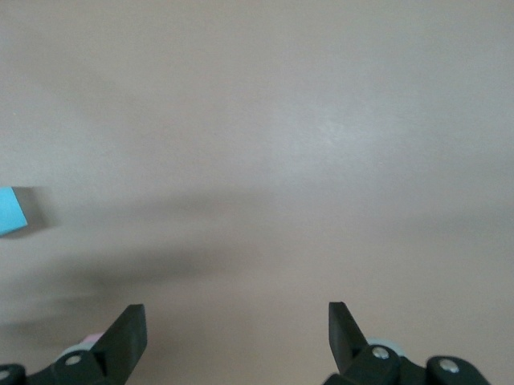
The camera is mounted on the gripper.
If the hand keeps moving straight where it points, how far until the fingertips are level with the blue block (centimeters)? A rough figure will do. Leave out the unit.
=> 27
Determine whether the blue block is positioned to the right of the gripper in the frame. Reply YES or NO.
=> NO
